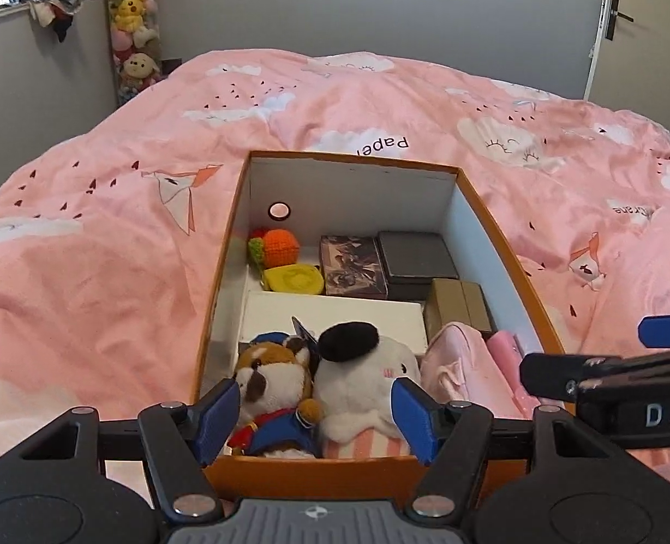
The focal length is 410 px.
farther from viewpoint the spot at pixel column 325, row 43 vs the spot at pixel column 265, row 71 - The spot at pixel column 325, row 43
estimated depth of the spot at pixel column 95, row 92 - 1.65 m
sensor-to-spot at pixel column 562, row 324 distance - 0.36 m
